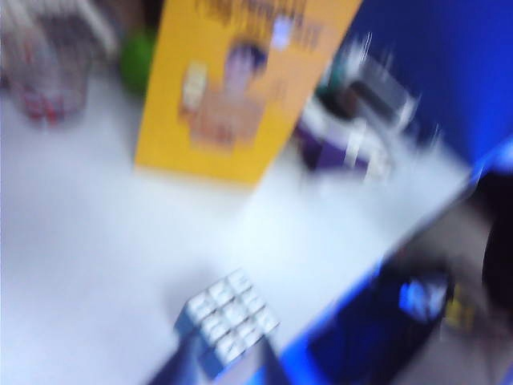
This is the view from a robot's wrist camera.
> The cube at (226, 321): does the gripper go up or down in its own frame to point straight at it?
Down.
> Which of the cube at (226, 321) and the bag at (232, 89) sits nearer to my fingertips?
The cube.
